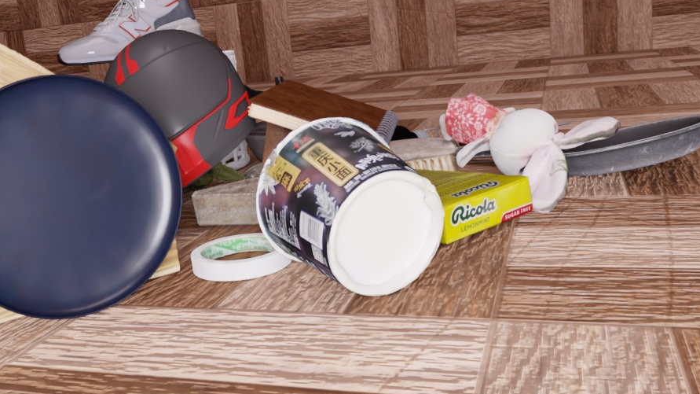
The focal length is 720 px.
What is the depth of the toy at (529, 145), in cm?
81.7
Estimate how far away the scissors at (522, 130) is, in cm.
102.7
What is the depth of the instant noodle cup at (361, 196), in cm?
59.8
